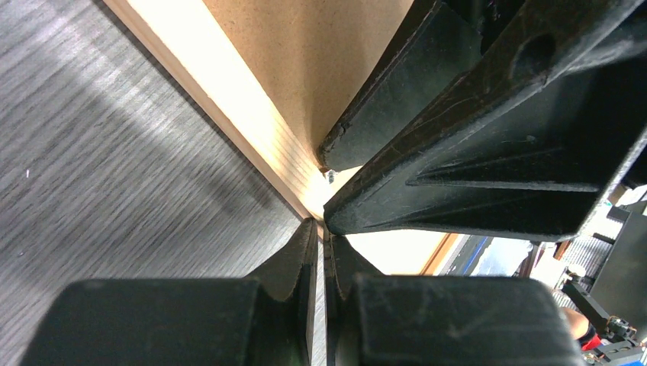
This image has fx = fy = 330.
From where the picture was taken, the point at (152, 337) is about 1.2 inches away.
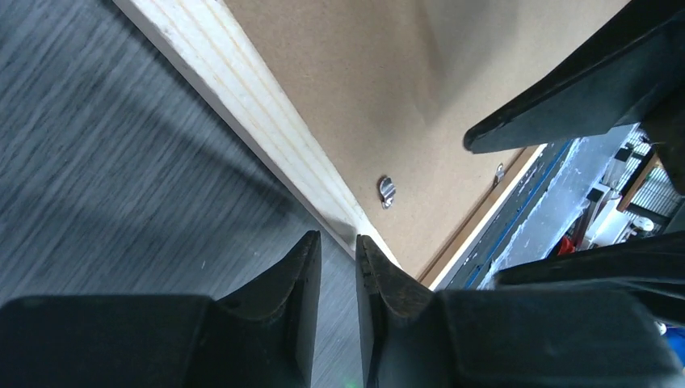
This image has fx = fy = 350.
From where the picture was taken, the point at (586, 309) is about 1.3 inches away.
